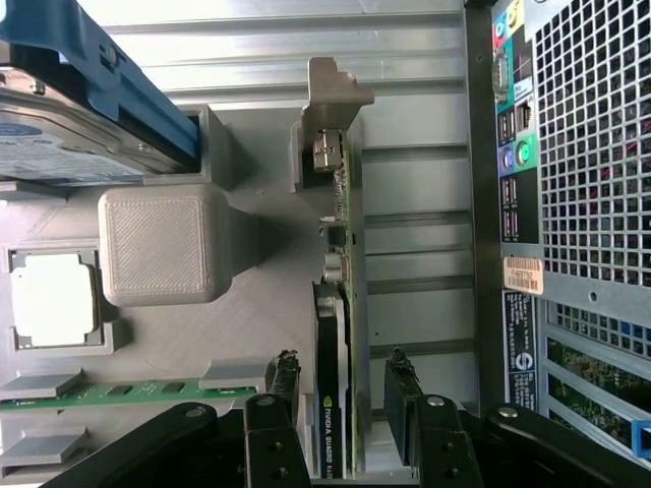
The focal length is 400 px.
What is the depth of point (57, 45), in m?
0.084
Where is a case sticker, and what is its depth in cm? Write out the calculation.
Pixel: (522, 277)
Edge pixels: (523, 257), (523, 292)
Apparent size = 292 - 257 = 35 px
True size ≈ 1.8 cm
Distance = focal length · true size / apparent size = 400 · 1.8 / 35 = 20.6 cm
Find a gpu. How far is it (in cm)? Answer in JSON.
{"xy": [328, 347], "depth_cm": 16.1}
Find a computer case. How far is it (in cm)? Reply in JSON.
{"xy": [569, 204], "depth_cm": 16.7}
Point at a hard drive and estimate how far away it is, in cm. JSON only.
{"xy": [62, 154], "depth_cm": 14.8}
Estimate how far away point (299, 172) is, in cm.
19.7
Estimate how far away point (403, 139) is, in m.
0.241
